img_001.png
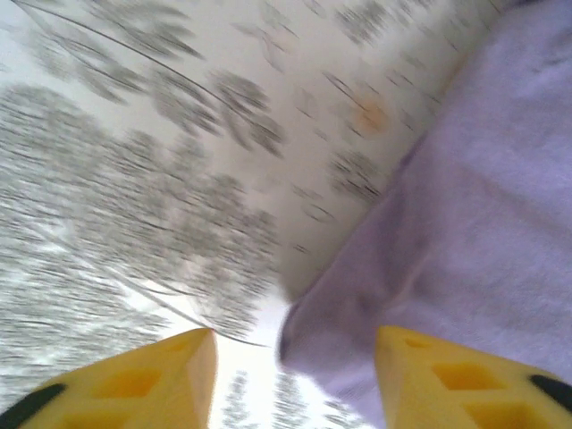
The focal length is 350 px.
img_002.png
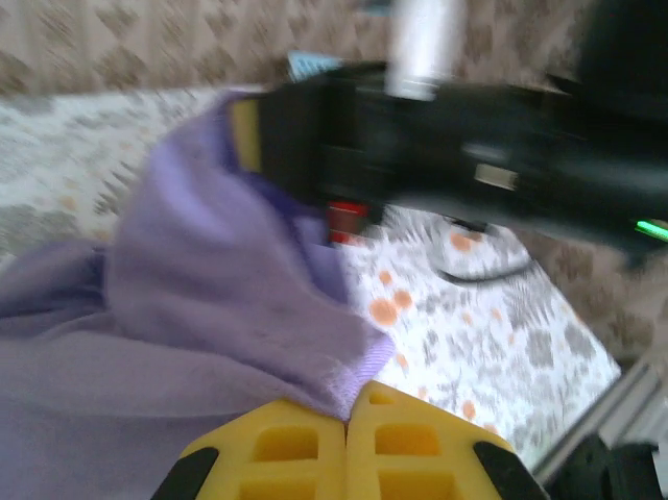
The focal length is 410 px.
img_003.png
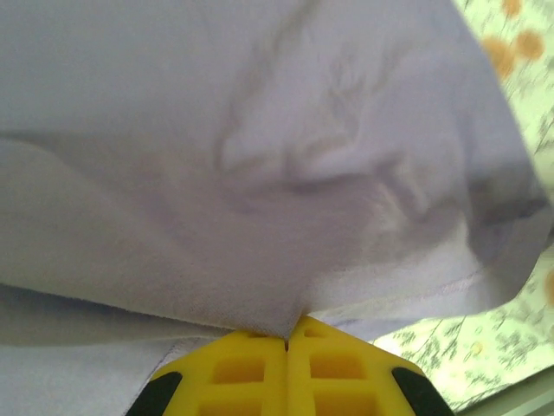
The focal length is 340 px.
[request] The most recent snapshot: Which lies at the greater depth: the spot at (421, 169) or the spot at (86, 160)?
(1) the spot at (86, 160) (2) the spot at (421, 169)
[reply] 2
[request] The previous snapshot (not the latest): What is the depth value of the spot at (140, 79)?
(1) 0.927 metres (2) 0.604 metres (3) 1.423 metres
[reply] 2
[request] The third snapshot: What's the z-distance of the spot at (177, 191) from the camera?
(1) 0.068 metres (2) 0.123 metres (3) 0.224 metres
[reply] 3
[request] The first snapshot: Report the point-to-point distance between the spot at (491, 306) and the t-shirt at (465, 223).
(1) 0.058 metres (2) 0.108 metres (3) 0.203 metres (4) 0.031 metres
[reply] 4
